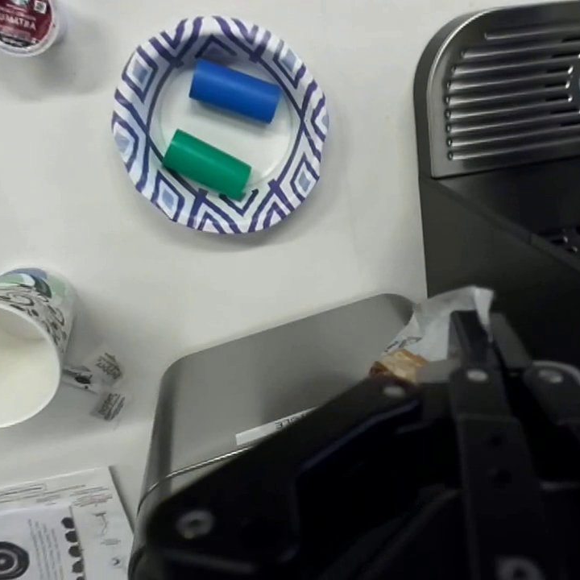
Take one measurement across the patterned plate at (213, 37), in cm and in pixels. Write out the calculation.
Actual size ~ 14.5 cm
Edges: (115, 104), (322, 145)
Size in pixels = sqrt((322 - 115)**2 + (145 - 104)**2) = 211 px
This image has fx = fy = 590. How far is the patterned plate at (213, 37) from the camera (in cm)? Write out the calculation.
Distance = focal length * actual size / size in pixels = 590 * 14.5 / 211 = 40.5 cm
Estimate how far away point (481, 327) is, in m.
0.156
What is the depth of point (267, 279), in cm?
50.6
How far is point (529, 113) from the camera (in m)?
0.471
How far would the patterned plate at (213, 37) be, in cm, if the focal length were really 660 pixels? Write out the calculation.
Distance = focal length * actual size / size in pixels = 660 * 14.5 / 211 = 45.4 cm
